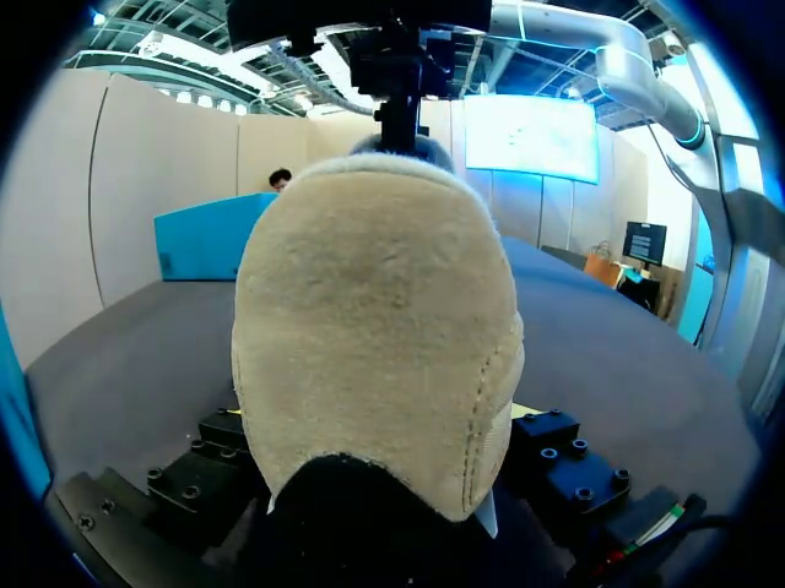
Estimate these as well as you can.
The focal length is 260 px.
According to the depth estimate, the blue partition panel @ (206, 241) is 361 mm from the camera.
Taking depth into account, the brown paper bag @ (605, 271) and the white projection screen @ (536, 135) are 1079 mm apart.
